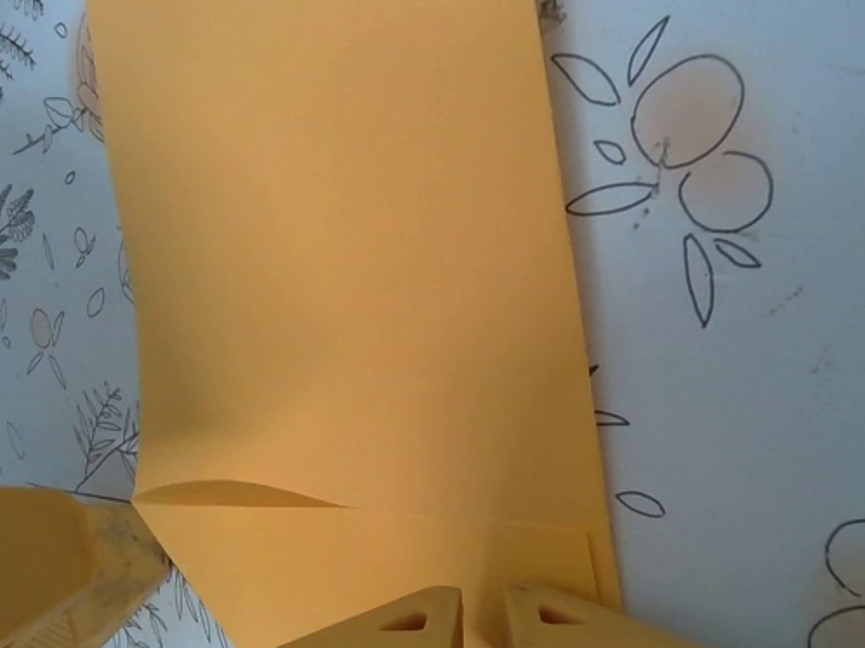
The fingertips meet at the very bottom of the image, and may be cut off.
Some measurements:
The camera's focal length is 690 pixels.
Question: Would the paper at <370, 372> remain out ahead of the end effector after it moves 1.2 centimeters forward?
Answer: Yes.

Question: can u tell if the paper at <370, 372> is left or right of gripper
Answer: Left.

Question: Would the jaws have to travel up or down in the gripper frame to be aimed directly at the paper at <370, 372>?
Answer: Up.

